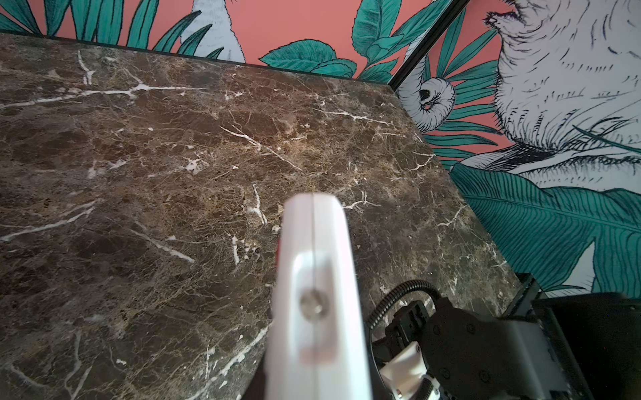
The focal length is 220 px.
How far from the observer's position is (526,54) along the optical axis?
58.3cm

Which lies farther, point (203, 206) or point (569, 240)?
point (569, 240)

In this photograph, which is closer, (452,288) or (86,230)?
(86,230)

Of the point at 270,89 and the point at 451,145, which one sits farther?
the point at 451,145

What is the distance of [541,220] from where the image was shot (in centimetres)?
61.0

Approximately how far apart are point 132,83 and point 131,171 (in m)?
0.164

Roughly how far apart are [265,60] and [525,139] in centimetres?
72.5

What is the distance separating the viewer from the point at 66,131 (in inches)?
11.83

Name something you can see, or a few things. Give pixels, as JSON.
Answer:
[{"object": "remote control", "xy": [314, 277]}]

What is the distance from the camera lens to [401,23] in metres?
0.672

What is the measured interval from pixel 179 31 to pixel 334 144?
0.380 m

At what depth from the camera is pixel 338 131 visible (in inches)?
22.15

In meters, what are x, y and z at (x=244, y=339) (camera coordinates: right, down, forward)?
(-0.086, 0.172, 0.282)

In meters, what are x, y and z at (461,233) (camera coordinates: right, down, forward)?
(0.392, 0.100, 0.595)

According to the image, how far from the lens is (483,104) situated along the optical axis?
0.674m

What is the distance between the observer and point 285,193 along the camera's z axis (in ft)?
1.344

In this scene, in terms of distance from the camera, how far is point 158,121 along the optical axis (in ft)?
1.196

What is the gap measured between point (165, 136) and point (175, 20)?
0.238 m
